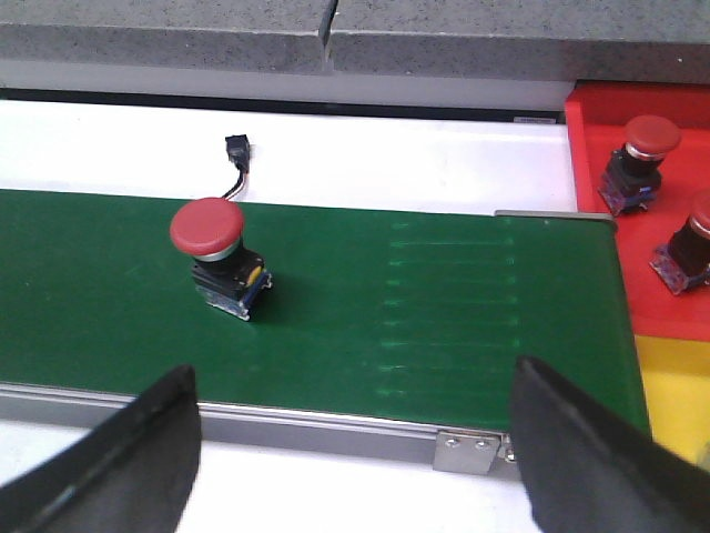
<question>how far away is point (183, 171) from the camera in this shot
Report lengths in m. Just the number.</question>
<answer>0.515</answer>
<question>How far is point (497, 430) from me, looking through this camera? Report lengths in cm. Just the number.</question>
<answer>28.8</answer>
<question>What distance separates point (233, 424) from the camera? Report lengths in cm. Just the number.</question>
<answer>32.3</answer>
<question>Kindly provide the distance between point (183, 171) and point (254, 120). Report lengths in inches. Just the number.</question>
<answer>3.5</answer>
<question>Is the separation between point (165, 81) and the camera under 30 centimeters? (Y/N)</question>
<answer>N.</answer>
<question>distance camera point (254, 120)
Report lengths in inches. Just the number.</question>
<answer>21.6</answer>
